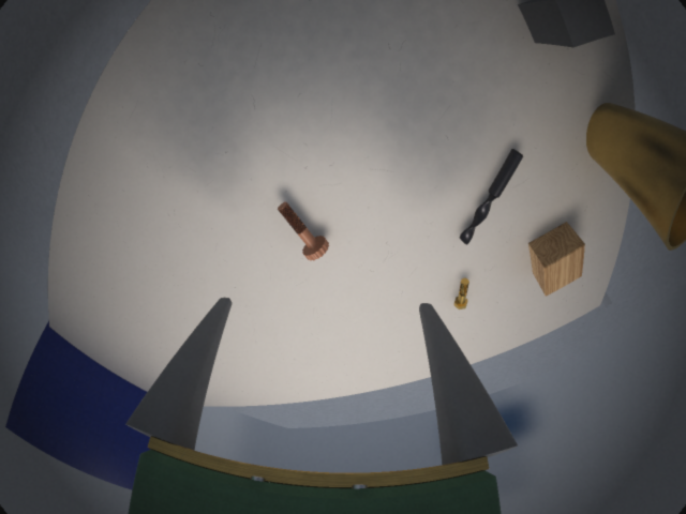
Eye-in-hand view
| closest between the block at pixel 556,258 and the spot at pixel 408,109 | The spot at pixel 408,109. |
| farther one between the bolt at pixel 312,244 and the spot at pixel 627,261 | The spot at pixel 627,261. |
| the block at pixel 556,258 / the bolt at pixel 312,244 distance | 0.192 m. |
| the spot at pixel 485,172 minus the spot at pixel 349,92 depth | 0.028 m. |
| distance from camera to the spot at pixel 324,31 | 0.098 m. |
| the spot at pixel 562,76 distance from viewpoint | 0.095 m. |
